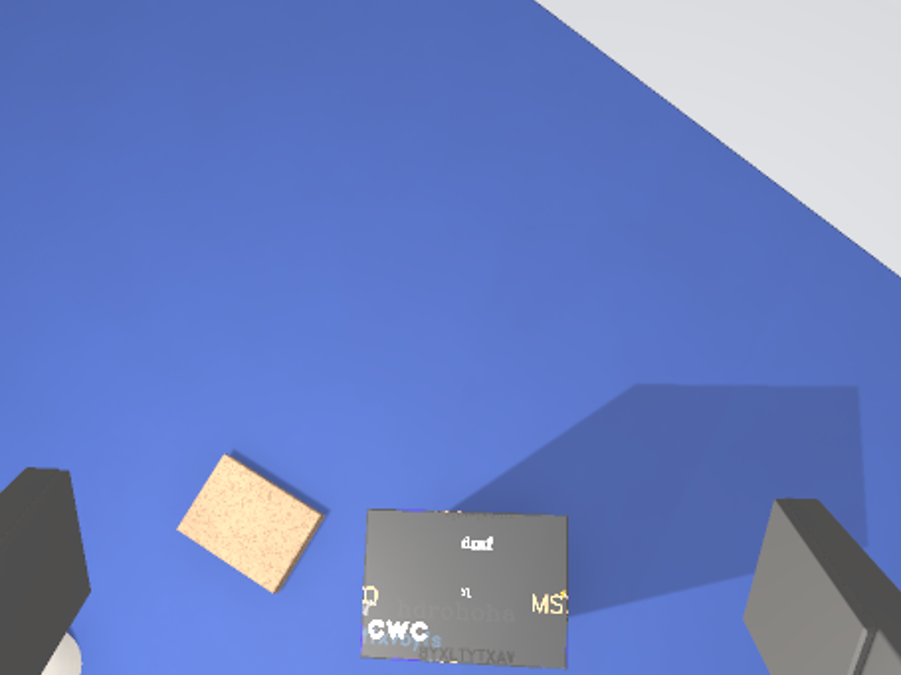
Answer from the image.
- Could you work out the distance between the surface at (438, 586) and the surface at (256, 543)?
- About 26.0 centimeters
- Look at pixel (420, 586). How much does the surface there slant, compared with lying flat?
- About 0 deg
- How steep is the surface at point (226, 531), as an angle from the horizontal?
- About 0 deg
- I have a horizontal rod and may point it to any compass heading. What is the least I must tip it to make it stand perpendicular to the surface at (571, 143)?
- About 90 deg
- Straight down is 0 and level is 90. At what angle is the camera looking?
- About 16 deg
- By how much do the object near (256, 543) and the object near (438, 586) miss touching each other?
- About 7.3 centimeters
